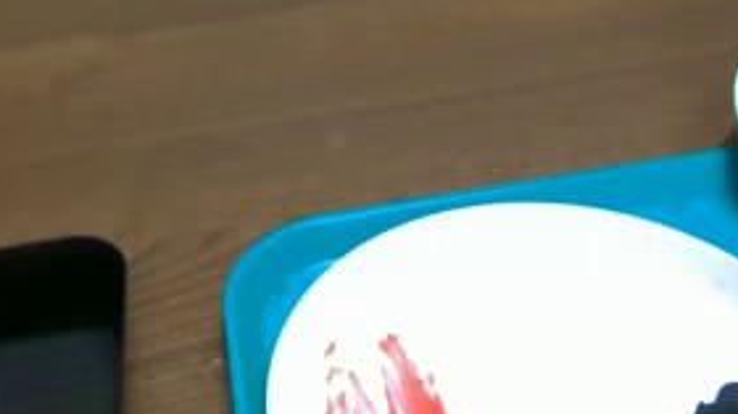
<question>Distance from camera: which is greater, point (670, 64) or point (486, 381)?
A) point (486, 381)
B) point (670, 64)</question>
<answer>B</answer>
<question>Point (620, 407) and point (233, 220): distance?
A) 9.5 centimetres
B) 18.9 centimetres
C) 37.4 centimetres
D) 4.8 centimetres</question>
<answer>B</answer>
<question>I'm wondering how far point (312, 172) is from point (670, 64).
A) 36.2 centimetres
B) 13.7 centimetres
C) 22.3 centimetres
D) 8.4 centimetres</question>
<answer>C</answer>
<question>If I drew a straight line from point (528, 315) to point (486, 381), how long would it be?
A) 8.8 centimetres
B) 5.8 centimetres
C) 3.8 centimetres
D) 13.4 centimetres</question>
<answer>C</answer>
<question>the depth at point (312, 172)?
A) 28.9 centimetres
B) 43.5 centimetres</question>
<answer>B</answer>
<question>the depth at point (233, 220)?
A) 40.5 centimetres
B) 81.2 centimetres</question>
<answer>A</answer>
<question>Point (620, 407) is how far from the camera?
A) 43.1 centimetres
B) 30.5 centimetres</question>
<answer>B</answer>
